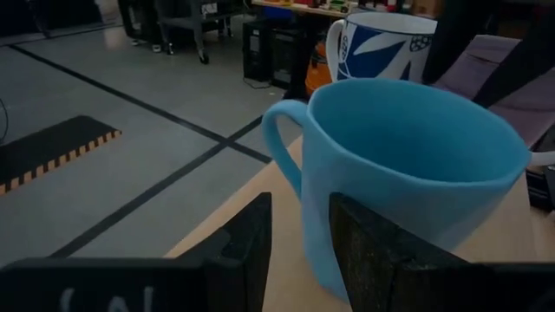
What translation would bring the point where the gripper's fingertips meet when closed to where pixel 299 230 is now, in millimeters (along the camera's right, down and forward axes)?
(3, 29, 76)

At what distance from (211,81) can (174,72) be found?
1.558 ft

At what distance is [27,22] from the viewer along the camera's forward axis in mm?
3685

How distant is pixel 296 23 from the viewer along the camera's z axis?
2.67 meters

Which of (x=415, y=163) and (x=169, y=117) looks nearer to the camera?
(x=415, y=163)

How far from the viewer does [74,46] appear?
356.0cm

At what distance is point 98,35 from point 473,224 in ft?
16.53

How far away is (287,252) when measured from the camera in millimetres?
172

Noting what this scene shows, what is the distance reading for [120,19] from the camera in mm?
4624

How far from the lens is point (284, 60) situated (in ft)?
8.73

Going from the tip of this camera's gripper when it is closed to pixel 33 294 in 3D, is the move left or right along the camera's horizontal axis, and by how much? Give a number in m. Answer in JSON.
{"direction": "left", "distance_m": 0.041}

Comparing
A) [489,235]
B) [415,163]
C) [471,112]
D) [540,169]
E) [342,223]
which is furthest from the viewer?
[540,169]

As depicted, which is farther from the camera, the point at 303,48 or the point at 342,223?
the point at 303,48

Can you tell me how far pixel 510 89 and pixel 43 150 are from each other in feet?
7.84

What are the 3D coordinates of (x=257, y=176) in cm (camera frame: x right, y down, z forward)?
(-1.7, 1.4, 22.8)

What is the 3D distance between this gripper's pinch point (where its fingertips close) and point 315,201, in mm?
17

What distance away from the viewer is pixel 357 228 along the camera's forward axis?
0.255 ft

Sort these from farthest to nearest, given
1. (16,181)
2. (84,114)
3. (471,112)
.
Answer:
(84,114), (16,181), (471,112)

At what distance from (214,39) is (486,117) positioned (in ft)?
14.53

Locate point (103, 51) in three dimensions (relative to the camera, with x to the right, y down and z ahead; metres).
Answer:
(-2.185, -1.336, 3.459)

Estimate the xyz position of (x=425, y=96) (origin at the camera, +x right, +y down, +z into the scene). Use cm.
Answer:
(7.8, -3.3, 14.9)

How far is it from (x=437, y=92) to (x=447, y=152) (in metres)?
0.03

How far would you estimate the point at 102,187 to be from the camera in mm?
1595

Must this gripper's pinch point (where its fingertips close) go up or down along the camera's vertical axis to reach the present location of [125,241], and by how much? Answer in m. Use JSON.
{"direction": "down", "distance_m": 0.370}

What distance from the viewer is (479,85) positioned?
188 mm

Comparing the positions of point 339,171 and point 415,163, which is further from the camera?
point 415,163

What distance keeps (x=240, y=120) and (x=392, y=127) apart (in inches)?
85.49
